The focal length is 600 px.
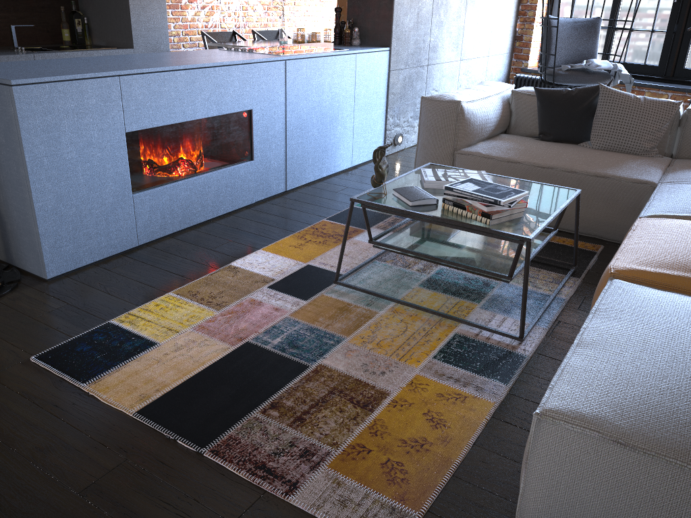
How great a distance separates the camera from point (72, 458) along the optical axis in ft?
5.30

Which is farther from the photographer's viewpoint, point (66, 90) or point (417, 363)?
point (66, 90)

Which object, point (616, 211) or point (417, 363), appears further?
point (616, 211)

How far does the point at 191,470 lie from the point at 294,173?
8.44ft

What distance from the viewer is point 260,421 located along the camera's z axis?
177 centimetres

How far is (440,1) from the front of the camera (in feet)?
16.5

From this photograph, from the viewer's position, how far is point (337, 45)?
454 centimetres

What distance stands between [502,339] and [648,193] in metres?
1.42

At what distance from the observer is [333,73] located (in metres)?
4.00

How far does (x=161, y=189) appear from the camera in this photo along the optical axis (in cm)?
299

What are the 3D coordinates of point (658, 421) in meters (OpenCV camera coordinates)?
(0.66, 0.33, 1.26)

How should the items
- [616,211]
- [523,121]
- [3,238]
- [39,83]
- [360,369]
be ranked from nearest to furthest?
[360,369] → [39,83] → [3,238] → [616,211] → [523,121]

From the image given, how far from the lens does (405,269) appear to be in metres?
2.81

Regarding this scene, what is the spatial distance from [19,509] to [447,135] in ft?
9.41

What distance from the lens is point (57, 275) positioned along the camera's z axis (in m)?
2.61

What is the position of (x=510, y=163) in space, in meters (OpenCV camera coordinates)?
(0.94, -0.57, 3.42)

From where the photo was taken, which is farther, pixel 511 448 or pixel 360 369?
pixel 360 369

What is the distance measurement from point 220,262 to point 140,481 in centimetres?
141

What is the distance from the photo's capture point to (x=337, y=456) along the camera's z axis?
1.64 m

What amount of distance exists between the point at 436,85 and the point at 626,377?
4388 millimetres

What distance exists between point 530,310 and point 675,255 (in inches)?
23.8

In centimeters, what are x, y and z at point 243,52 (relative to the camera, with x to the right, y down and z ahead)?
(-63, -129, 367)

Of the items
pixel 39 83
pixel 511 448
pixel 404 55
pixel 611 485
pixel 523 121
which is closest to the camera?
pixel 611 485
